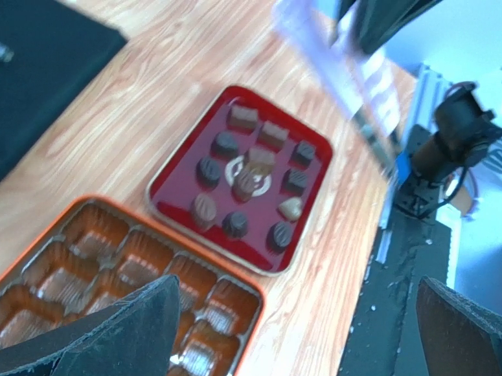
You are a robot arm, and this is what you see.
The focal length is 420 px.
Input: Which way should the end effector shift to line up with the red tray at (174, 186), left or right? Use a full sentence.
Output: To bring the tool in line with the red tray, nudge it left.
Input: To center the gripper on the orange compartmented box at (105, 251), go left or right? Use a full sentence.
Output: To bring the tool in line with the orange compartmented box at (105, 251), nudge it left.
